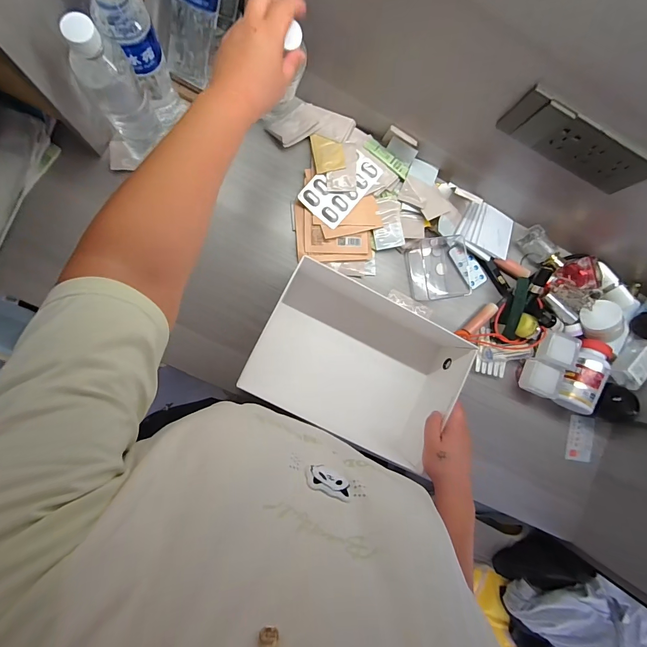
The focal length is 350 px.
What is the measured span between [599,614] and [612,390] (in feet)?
1.743

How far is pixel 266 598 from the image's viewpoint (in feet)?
0.657

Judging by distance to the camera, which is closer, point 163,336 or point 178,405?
point 163,336

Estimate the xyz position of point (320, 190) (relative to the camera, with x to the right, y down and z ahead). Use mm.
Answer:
(-5, -221, 583)

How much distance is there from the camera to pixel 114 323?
9.79 inches

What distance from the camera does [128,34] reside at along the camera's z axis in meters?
0.402

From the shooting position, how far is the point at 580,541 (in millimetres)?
608

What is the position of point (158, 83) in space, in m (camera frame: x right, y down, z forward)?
(-0.224, -0.326, 0.475)

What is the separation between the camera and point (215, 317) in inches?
21.96

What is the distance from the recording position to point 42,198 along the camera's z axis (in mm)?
552

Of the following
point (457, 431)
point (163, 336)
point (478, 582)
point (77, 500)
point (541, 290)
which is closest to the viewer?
point (77, 500)

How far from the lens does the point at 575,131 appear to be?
1.413 ft

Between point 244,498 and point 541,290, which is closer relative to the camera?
point 244,498

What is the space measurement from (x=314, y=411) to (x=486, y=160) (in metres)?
0.527

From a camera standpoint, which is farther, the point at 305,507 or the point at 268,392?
the point at 268,392

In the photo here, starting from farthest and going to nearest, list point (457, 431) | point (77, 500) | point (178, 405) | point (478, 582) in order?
point (478, 582) > point (178, 405) > point (457, 431) > point (77, 500)

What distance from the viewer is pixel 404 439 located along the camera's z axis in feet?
1.945

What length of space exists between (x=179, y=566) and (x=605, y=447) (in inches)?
30.40

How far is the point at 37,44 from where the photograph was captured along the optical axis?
14.66 inches

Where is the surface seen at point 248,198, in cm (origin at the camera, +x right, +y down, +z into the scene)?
(-13.3, -22.4, 62.4)

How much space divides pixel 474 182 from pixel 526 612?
0.946m

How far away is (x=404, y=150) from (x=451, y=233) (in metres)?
0.165

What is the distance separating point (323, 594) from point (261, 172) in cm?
59.9
